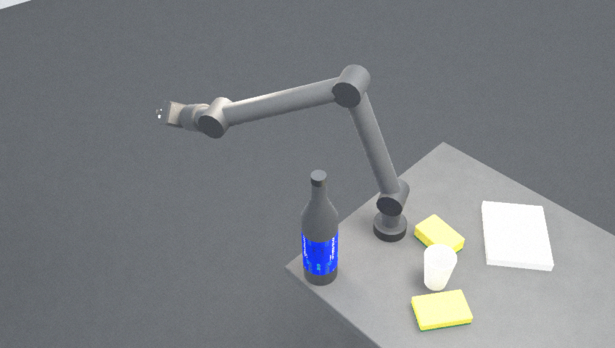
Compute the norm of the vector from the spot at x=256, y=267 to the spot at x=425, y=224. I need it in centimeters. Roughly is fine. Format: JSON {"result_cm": 98}
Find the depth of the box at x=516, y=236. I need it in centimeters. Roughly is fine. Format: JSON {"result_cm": 128}
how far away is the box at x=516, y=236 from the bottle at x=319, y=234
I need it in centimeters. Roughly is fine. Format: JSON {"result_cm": 49}
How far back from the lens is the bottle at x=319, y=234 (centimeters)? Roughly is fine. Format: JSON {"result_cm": 111}
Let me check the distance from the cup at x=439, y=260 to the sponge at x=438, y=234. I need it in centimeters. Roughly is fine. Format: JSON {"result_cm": 8}
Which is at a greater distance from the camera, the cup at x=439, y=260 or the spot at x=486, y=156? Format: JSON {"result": "spot at x=486, y=156"}
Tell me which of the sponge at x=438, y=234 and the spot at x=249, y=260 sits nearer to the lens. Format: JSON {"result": "sponge at x=438, y=234"}
